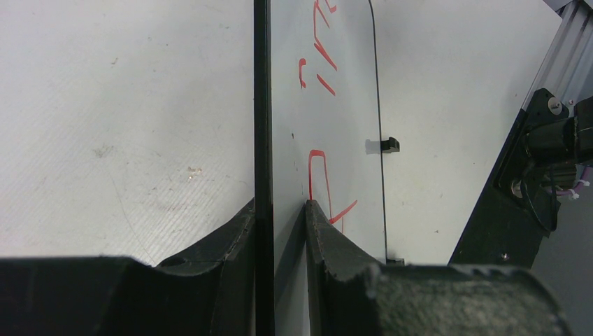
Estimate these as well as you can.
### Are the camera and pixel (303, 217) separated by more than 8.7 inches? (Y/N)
N

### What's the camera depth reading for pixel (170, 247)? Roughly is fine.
approx. 13 inches

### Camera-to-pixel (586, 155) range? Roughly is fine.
approx. 15 inches

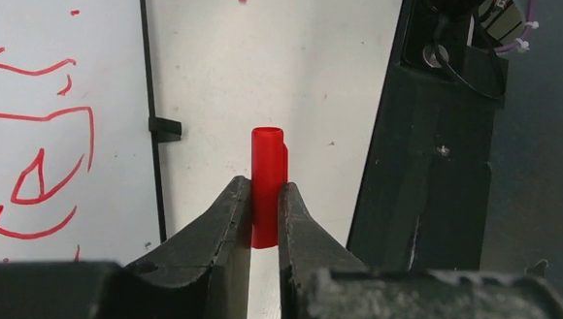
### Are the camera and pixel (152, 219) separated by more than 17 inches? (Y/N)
N

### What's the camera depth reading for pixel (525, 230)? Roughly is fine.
approx. 17 inches

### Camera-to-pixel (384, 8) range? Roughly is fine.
approx. 18 inches

